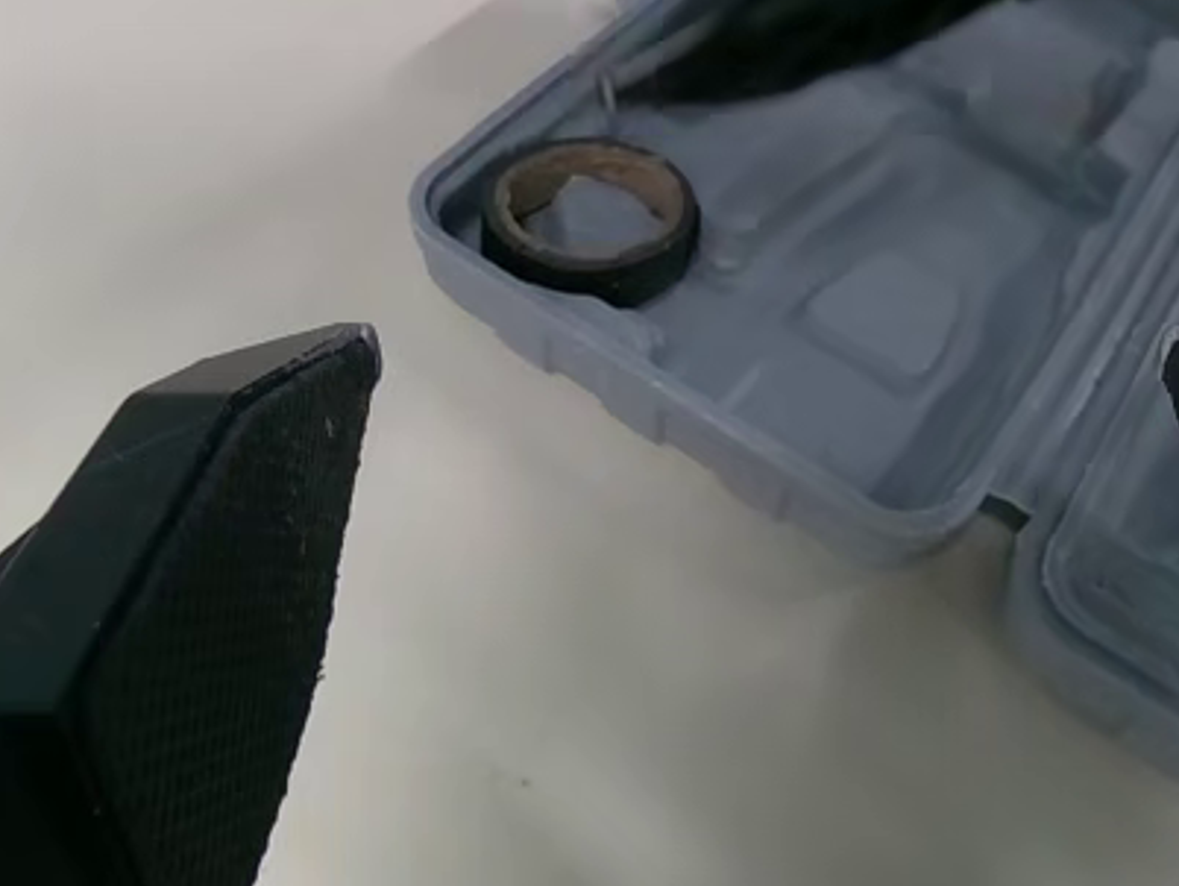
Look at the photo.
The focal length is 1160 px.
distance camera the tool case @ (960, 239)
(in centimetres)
24.5

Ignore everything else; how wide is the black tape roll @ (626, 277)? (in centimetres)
4.2

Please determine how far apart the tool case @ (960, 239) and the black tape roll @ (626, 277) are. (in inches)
2.9

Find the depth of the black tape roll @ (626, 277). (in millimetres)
221

